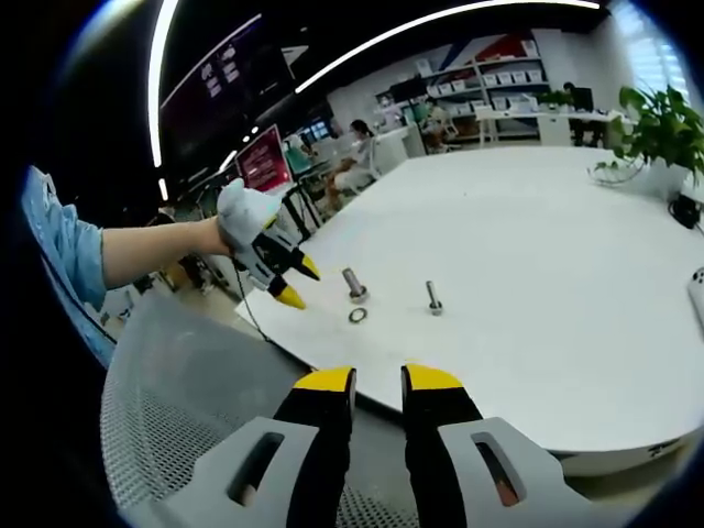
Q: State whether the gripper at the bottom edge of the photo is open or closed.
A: Open
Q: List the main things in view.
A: In view are two metal bolts, a washer, a white table, a potted plant, shelves, people in the background, and a hand in a white glove holding a second gripper.
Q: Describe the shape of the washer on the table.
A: A flat round ring
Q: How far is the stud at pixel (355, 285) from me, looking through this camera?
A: The camera depth at the stud at pixel (355, 285) is 42.3 cm.
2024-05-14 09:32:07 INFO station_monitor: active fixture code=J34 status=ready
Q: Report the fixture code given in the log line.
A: The fixture code in the log line is J34.
